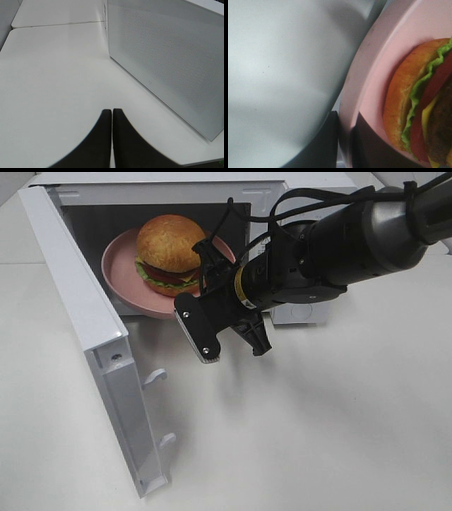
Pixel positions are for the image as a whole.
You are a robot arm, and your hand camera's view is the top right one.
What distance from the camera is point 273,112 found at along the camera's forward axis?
201mm

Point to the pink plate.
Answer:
[375,80]

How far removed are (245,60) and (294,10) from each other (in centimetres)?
7.0

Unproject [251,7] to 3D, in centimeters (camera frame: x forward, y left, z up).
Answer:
(15.3, 7.7, 6.0)

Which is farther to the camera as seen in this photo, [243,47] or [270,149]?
[270,149]

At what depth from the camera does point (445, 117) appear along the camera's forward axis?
0.111 metres

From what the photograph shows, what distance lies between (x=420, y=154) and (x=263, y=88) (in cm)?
15.6

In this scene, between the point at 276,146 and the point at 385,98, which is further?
the point at 276,146

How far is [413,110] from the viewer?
0.410 ft

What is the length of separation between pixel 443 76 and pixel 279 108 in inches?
6.66

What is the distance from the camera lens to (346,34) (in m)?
0.251

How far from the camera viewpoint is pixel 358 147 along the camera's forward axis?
0.076 meters

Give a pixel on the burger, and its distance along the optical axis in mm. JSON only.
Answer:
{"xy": [417, 105], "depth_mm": 124}

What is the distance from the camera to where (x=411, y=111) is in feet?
0.412

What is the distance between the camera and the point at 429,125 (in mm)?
118

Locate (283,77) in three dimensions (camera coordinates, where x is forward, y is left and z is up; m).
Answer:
(0.197, 0.063, 0.000)

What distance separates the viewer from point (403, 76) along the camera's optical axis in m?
0.132

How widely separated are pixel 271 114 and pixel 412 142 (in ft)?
0.491

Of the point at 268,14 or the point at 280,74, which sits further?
the point at 280,74
